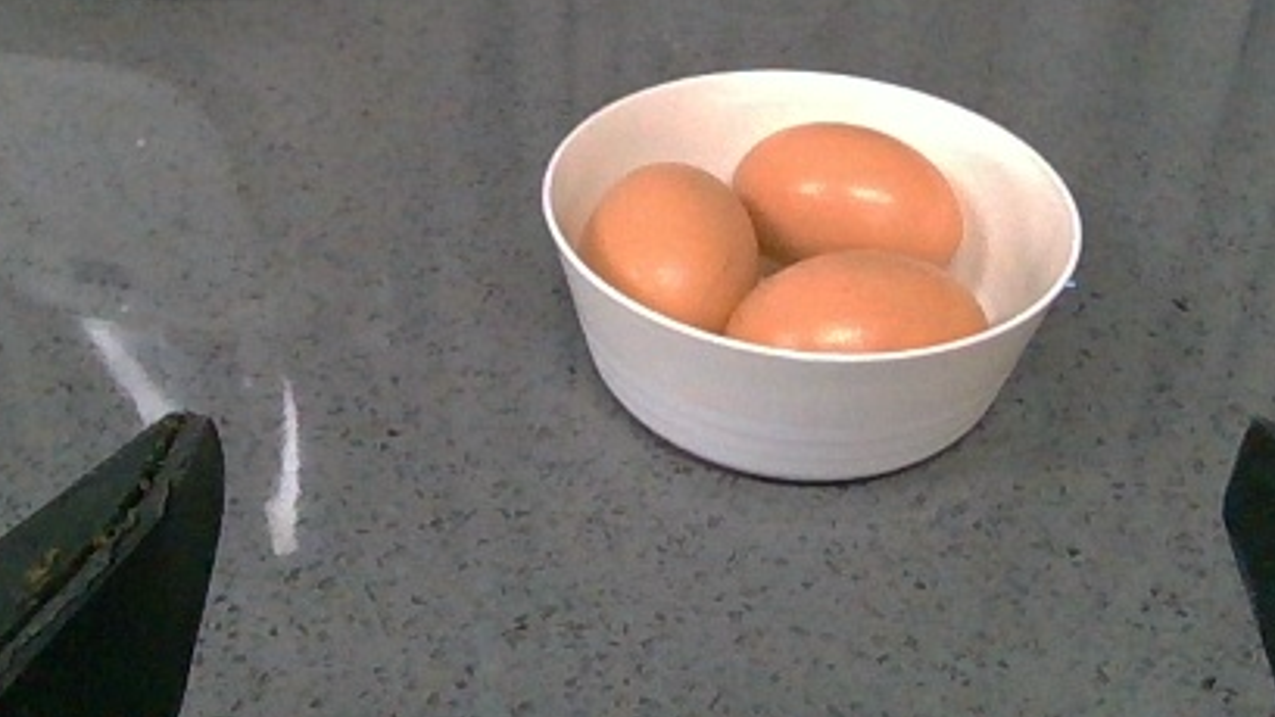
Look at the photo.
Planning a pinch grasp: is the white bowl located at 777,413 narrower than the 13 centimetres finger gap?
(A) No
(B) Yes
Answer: B
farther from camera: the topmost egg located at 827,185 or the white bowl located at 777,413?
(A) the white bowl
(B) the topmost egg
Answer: B
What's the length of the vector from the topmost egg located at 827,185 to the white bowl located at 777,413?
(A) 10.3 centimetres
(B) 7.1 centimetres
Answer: B
